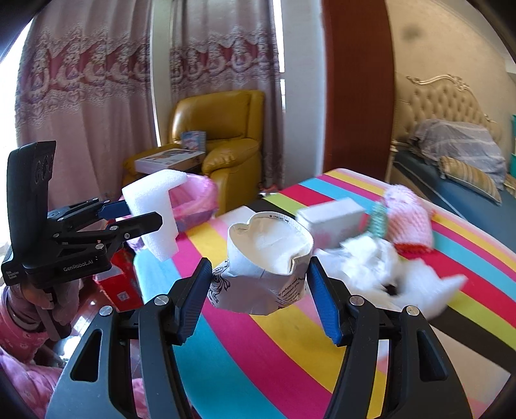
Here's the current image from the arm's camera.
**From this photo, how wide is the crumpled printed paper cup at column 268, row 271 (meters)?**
0.047

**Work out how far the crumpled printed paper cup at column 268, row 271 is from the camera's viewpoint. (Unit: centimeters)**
10.2

